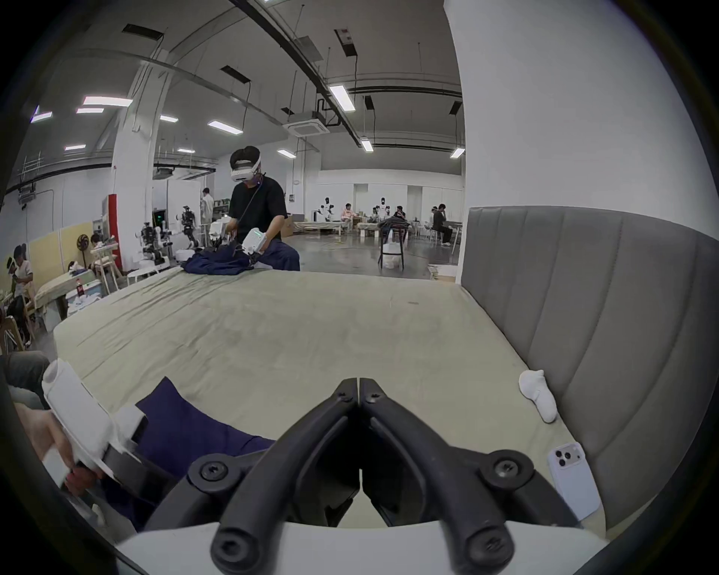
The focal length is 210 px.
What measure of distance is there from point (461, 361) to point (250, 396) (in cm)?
44.8

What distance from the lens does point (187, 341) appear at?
0.44 m

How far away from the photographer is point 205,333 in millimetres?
488

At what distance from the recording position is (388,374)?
40.9 centimetres

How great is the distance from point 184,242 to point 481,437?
498.4cm

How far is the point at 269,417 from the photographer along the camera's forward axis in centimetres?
28.5

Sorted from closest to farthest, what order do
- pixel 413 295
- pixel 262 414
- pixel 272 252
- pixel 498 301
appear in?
pixel 262 414 < pixel 498 301 < pixel 413 295 < pixel 272 252

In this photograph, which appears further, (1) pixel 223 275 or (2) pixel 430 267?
(2) pixel 430 267

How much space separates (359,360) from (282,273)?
0.80m

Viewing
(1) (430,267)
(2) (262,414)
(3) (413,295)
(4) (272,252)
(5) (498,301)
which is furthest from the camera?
(1) (430,267)

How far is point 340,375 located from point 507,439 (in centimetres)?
33.3

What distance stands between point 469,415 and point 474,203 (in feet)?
3.96

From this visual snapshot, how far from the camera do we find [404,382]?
38.7 centimetres

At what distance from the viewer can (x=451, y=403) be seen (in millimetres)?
327

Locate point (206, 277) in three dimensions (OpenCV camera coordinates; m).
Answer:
(-0.841, -0.056, 0.973)

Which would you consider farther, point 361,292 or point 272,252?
point 272,252

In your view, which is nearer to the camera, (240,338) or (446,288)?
(240,338)

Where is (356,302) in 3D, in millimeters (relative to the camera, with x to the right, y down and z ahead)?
(-10, 50, 752)

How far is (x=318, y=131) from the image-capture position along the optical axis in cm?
493.5

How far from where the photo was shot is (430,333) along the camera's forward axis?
22.10 inches

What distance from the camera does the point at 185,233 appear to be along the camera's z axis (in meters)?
3.24

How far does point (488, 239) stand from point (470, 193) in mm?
695

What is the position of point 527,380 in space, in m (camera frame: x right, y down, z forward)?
(0.349, 0.192, 0.324)
